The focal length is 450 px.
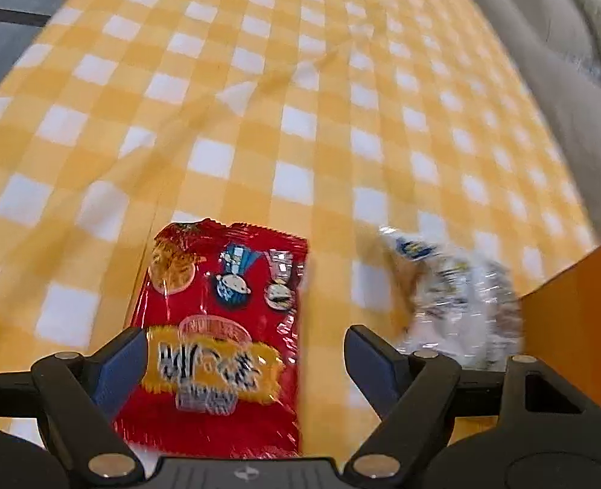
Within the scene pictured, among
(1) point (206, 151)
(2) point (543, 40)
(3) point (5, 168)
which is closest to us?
(3) point (5, 168)

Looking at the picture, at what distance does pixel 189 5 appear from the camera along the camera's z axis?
14.35 inches

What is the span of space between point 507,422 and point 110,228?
21.0 centimetres

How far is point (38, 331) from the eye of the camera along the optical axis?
0.181m

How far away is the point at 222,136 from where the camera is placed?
0.948ft

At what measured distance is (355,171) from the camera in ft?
1.048

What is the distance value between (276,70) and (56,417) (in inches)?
13.03

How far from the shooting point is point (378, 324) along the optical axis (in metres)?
0.257

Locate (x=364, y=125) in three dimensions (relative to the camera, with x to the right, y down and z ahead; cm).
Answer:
(5.3, -9.5, 35.3)

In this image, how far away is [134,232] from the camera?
0.228 m

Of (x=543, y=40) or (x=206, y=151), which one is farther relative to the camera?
(x=543, y=40)

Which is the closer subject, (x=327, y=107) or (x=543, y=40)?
(x=327, y=107)

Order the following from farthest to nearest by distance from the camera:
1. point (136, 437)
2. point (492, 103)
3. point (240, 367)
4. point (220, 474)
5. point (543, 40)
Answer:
point (543, 40) > point (492, 103) > point (240, 367) > point (136, 437) > point (220, 474)

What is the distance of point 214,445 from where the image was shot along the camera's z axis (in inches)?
6.89

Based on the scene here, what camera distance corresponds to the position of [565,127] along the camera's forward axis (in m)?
0.699

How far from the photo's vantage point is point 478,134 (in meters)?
0.425

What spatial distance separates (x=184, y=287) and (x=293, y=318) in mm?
53

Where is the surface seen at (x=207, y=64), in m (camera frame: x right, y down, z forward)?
(-0.070, -0.139, 0.324)

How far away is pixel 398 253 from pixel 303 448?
124mm

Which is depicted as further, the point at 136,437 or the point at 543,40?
the point at 543,40

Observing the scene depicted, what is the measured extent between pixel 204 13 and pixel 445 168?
0.255m

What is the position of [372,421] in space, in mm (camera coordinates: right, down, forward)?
(40, 93, 224)
